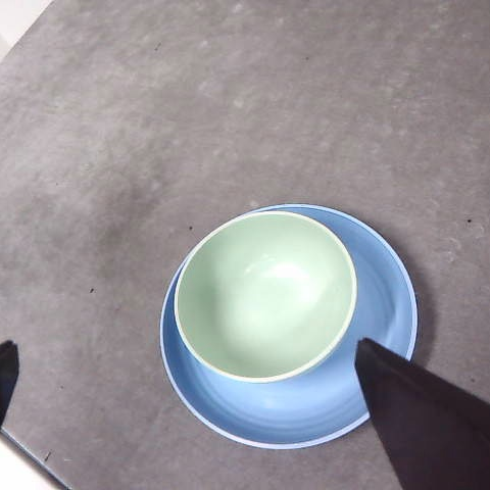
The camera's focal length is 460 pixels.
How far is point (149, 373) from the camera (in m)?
0.404
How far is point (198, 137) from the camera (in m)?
0.527
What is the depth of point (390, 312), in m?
0.344
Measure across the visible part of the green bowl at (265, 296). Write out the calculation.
Physical size ≈ 13.4 cm
Opposite edges: (176, 296), (355, 296)
Size in the image = 355 − 176 = 179 px
